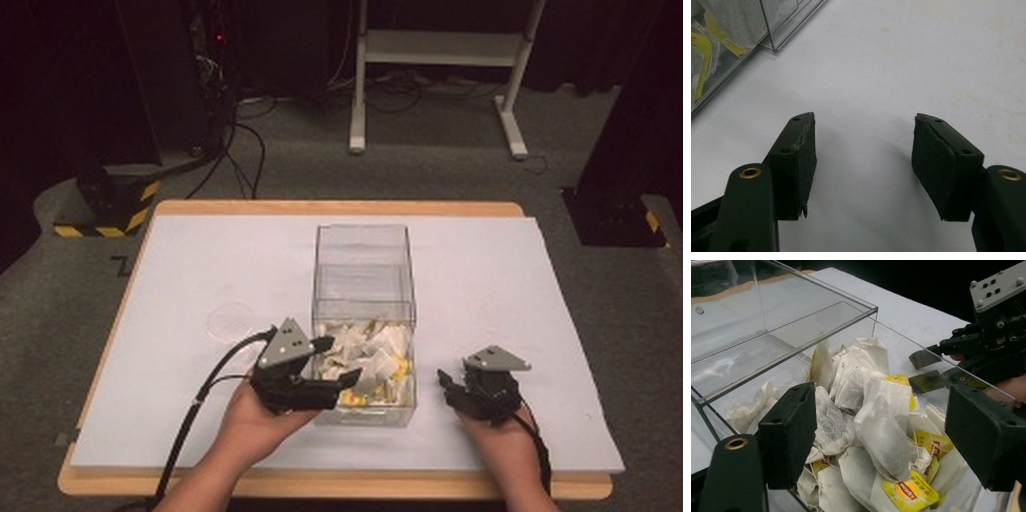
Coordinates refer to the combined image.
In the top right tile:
the surface at (947, 184) to the box at (696, 53) straight line:
111 mm
farther item, the surface at (943, 210) vs the box at (696, 53):
the box at (696, 53)
range delta the surface at (923, 26) minus the surface at (972, 94):
27 mm
